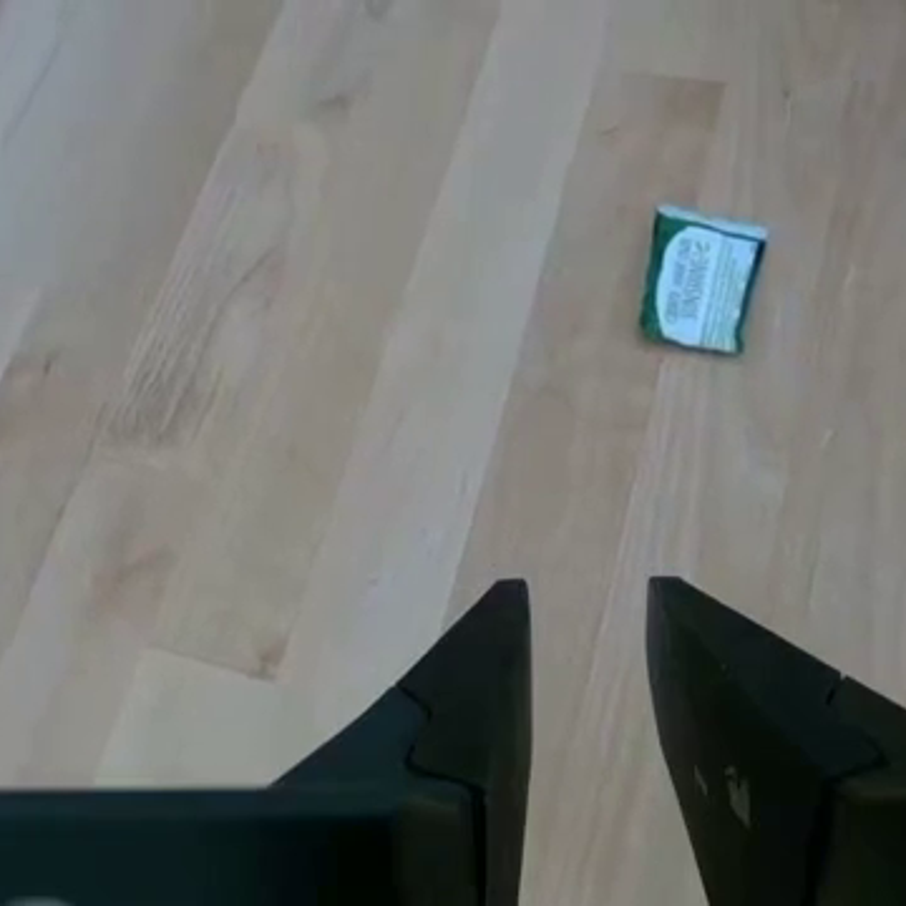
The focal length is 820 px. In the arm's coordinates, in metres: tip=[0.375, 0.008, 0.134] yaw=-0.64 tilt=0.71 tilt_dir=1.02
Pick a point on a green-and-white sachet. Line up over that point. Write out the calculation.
Green-and-white sachet: at (703, 278)
Going straight down, the gripper lands at: (578, 692)
Gap right in the image ≈ 0.047 m
Gap up in the image ≈ 0.136 m
Image right, in the arm's axes = (cos(yaw), sin(yaw)) = (cos(-0.64), sin(-0.64)) = (0.802, -0.597)
Image up, in the arm's axes = (-sin(yaw), cos(yaw)) = (0.597, 0.802)
Move = gap right × image right + gap up × image up = 0.047 × (0.802, -0.597) + 0.136 × (0.597, 0.802) = (0.119, 0.081) m
Goal = tip + move = (0.375, 0.008) + (0.119, 0.081) = (0.494, 0.089) m
Distance to move = √(0.119² + 0.081²) = 0.144 m
Lined up already (within 0.02 m)? 0.144 ≥ 0.02, so no
